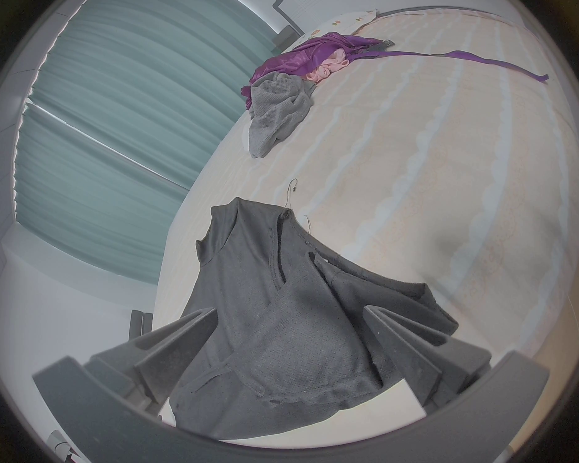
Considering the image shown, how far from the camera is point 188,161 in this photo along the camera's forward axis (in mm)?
1200

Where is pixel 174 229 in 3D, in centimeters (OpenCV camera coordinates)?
(-76.1, -1.5, 92.5)

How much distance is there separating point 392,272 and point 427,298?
0.034m

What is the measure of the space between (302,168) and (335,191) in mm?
80

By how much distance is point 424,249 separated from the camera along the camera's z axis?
99 mm

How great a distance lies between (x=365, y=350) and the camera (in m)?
0.089

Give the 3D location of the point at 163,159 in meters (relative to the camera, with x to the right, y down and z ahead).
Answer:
(-1.088, -0.627, 1.085)

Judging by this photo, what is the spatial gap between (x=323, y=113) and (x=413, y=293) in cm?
31.2

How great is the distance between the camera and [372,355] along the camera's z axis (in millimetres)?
87

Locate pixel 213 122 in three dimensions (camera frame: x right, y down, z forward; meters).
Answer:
(-0.632, -0.909, 1.101)

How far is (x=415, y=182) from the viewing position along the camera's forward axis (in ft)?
0.390

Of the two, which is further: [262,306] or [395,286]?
[262,306]

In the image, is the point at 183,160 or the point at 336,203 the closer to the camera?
the point at 336,203

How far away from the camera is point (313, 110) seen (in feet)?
0.931

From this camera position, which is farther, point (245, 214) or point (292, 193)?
point (245, 214)

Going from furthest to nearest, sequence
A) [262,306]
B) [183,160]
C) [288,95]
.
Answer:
[183,160] → [288,95] → [262,306]

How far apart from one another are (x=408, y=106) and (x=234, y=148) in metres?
0.611

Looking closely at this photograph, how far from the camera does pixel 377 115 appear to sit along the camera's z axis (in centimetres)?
17.2

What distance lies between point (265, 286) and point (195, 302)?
230mm

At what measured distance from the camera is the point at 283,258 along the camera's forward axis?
19.0 centimetres

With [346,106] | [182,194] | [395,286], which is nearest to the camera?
[395,286]

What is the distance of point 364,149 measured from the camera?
0.169m

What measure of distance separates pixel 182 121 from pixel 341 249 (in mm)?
1525
